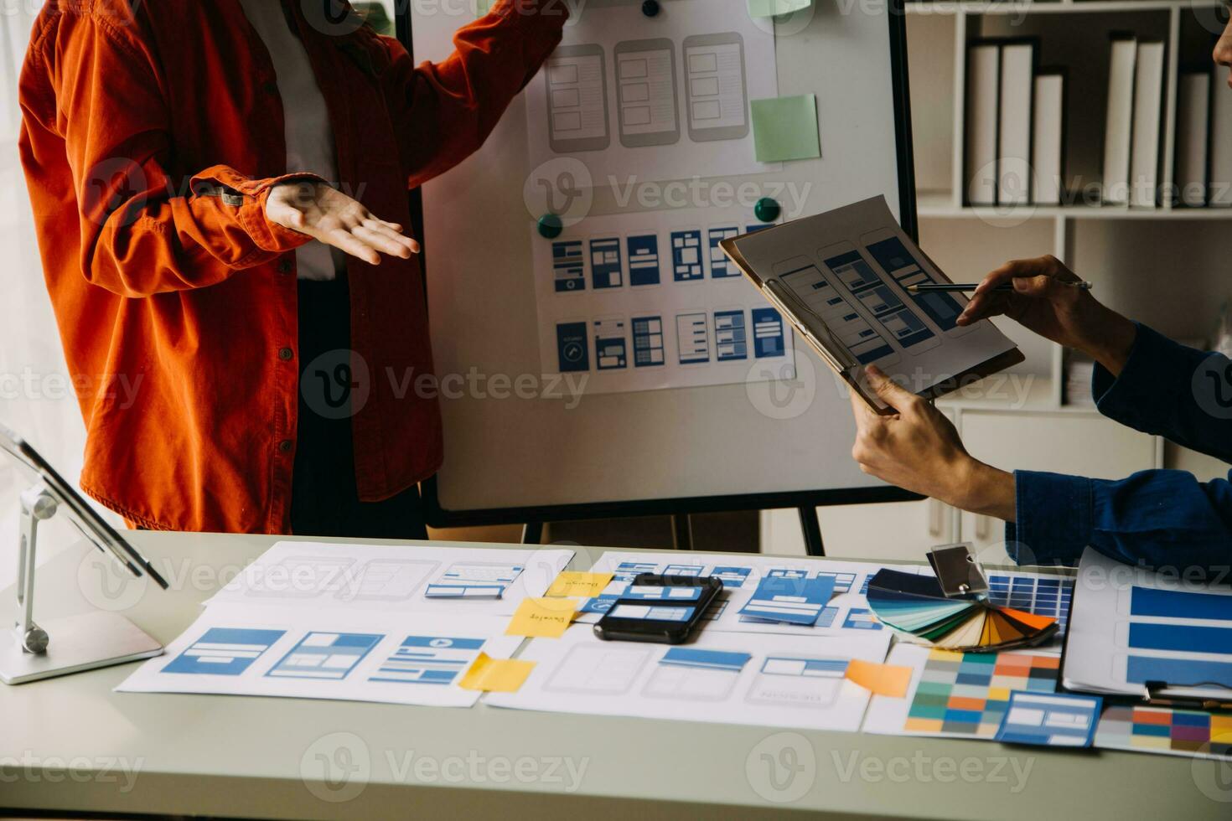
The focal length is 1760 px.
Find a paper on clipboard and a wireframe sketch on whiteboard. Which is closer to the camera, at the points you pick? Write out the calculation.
Paper on clipboard: at (869, 301), depth: about 164.8 cm
Wireframe sketch on whiteboard: at (654, 304), depth: about 198.8 cm
Compare the depths: 164.8 < 198.8
Answer: paper on clipboard
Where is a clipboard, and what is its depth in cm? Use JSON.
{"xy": [838, 348], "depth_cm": 160.1}
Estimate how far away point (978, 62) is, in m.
2.571
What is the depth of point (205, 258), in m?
1.697
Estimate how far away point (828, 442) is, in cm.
199.9
